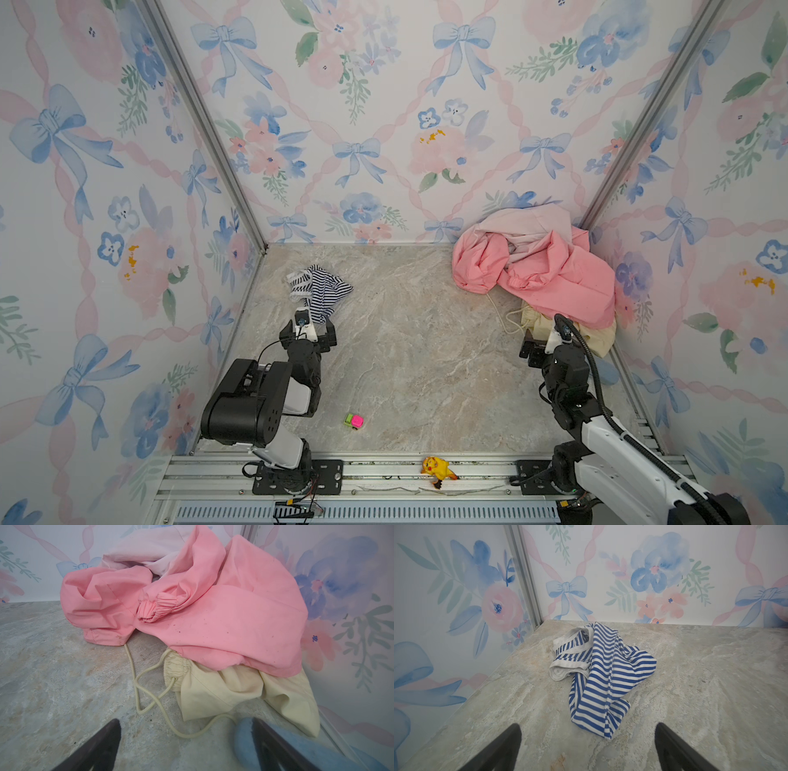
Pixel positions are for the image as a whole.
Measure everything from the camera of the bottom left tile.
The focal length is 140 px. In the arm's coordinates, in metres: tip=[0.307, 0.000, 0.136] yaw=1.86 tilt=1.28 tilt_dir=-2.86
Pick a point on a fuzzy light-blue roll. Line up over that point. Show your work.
Fuzzy light-blue roll: at (245, 740)
Spot straight below the gripper: (181, 763)
Offset right in the picture: about 0.080 m
Offset up in the picture: about 0.018 m
Picture right, in the arm's axes = (cos(yaw), sin(yaw)) = (cos(1.86), sin(1.86)) = (-0.285, 0.958)
Picture up, in the arm's axes = (-sin(yaw), cos(yaw)) = (-0.958, -0.285)
Move = offset right * picture right + offset up * picture up = 0.080 * (-0.285, 0.958) + 0.018 * (-0.958, -0.285) = (-0.040, 0.072) m
New position = tip + move = (0.307, 0.000) + (-0.040, 0.072) = (0.267, 0.072) m
Length of the move = sqrt((-0.040)^2 + 0.072^2) = 0.082 m
Already lined up (within 0.02 m)? 0.082 >= 0.02, so no
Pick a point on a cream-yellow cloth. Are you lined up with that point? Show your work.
Cream-yellow cloth: at (234, 693)
Spot straight below the gripper: (181, 763)
Offset right in the picture: about 0.065 m
Offset up in the picture: about 0.059 m
Picture right, in the arm's axes = (cos(yaw), sin(yaw)) = (cos(1.86), sin(1.86)) = (-0.285, 0.958)
Picture up, in the arm's axes = (-sin(yaw), cos(yaw)) = (-0.958, -0.285)
Move = offset right * picture right + offset up * picture up = 0.065 * (-0.285, 0.958) + 0.059 * (-0.958, -0.285) = (-0.075, 0.045) m
New position = tip + move = (0.307, 0.000) + (-0.075, 0.045) = (0.232, 0.045) m
Length of the move = sqrt((-0.075)^2 + 0.045^2) = 0.087 m
Lined up (within 0.02 m)? 0.087 >= 0.02, so no
